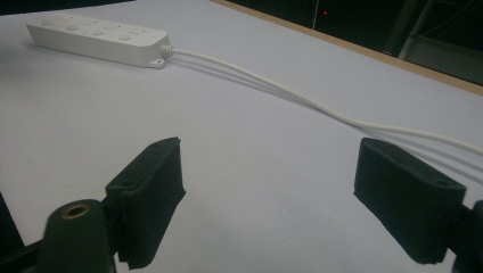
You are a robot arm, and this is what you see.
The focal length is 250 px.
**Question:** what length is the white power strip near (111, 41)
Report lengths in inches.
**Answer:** 7.8in or so.

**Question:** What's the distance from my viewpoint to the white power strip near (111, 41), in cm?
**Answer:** Looks like 33.3cm.

